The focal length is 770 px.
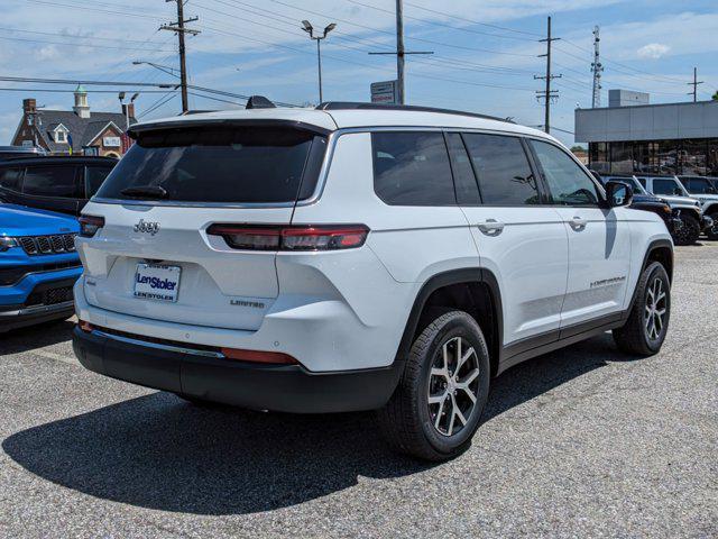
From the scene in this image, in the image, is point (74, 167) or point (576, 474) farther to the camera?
point (74, 167)

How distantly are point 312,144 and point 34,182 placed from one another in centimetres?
646

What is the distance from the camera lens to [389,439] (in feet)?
12.8

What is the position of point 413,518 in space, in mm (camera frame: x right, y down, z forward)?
(242, 1104, 3414)

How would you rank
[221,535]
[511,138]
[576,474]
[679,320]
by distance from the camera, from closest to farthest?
[221,535] → [576,474] → [511,138] → [679,320]

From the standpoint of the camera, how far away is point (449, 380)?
159 inches

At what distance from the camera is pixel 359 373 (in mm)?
3498

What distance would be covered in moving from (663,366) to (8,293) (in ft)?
17.9

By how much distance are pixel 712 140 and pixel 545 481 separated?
37182 mm

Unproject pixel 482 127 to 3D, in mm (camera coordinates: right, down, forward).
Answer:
(757, -866, 4691)

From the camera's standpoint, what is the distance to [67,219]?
7.42m

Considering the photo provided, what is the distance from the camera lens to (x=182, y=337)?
3.62m

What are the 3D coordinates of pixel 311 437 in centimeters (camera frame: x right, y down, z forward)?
(-28, 98, 450)

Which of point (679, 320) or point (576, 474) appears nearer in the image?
point (576, 474)

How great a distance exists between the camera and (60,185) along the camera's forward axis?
9078mm

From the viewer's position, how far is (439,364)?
400cm

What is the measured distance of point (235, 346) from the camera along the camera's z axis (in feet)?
11.4

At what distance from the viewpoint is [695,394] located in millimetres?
5273

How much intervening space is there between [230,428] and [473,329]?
1633 millimetres

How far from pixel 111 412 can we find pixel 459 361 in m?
2.35

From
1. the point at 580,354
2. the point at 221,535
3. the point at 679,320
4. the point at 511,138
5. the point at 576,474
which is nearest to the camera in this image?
the point at 221,535

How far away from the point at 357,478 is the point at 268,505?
1.69ft

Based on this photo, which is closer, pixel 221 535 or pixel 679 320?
pixel 221 535
